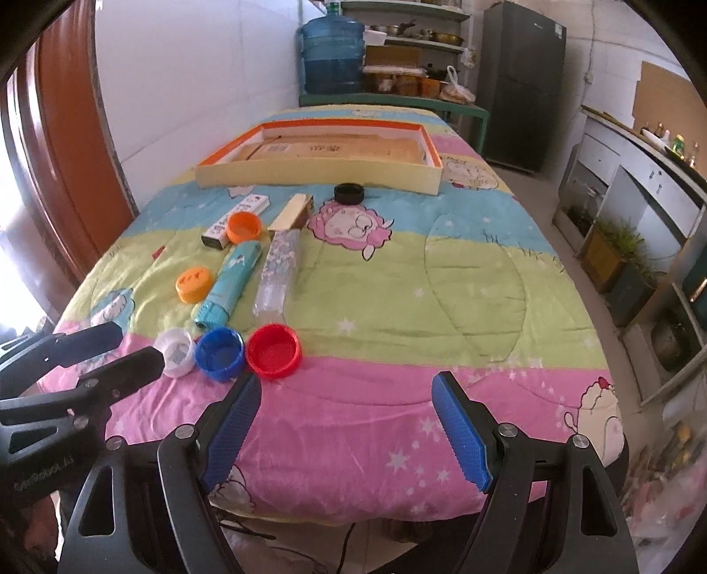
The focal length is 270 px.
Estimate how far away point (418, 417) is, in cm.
12.5
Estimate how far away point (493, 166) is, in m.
1.753
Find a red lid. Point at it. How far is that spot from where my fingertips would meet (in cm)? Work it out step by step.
Where the fingertips would meet: pixel (350, 377), depth ~ 12.9 cm
Red lid: pixel (273, 351), depth ~ 15.0 cm
Forward = object depth - fingertip depth = 15.0 - 12.9 = 2.1 cm
Right of the fingertips ~ -4.4 cm
Down from the fingertips ~ -0.8 cm
Straight-line distance = sqrt(forward**2 + right**2 + down**2) = sqrt(2.1**2 + (-4.4)**2 + (-0.8)**2) = 4.9 cm
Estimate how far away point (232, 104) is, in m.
0.461
